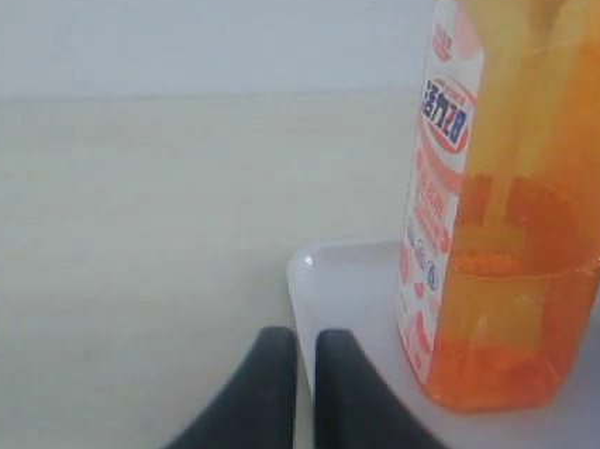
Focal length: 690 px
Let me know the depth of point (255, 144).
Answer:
approximately 60.3 centimeters
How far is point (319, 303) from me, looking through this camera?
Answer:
approximately 42.3 centimeters
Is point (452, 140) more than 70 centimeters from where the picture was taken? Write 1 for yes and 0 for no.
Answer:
0
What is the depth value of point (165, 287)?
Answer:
approximately 43.6 centimeters
